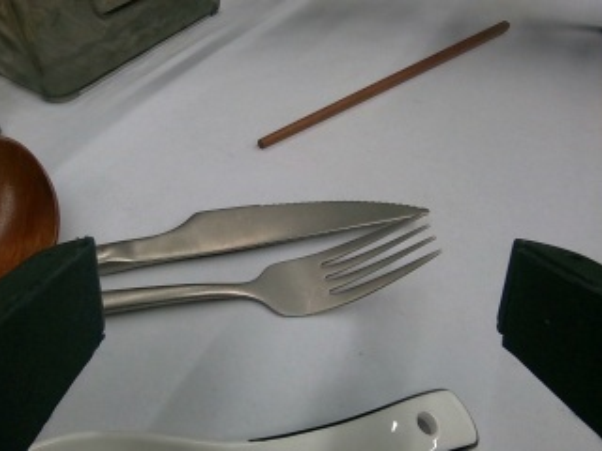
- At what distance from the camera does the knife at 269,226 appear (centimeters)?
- About 16.1 centimeters from the camera.
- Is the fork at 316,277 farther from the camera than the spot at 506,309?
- Yes.
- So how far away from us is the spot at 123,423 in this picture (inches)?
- Looks like 4.4 inches.
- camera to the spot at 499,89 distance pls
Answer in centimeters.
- The camera is 27.4 centimeters from the spot at 499,89.
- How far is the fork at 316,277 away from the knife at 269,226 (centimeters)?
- My estimate is 2.7 centimeters.
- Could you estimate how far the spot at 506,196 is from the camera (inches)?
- The camera is 8.1 inches from the spot at 506,196.
